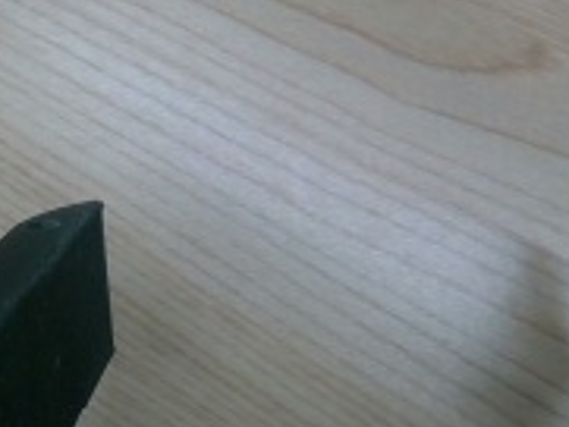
**Question:** From the camera, how far is the point at (117, 139)? Tell me briefly.
**Answer:** Estimated at 12.0 cm.

**Question:** Let me know the depth of the point at (77, 64). Tell me briefly.
**Answer:** It's about 12.4 cm away.

**Question:** what is distance between the point at (117, 139) and the point at (281, 102)
Tell me briefly.
**Answer:** They're about 2.9 cm apart.

**Question:** Camera-to-point at (366, 381) range? Tell me briefly.
**Answer:** Roughly 10.9 cm from the viewpoint.

**Question:** The point at (290, 318) is how far from the camera? Tell me briefly.
**Answer:** It's 11.2 cm away.

**Question:** Find the distance between the point at (102, 419) and the camera. Tell me briefly.
**Answer:** Close to 11.0 cm.

**Question:** At what distance from the camera does the point at (253, 237) appear? Tell me briefly.
**Answer:** 11.5 cm, roughly.

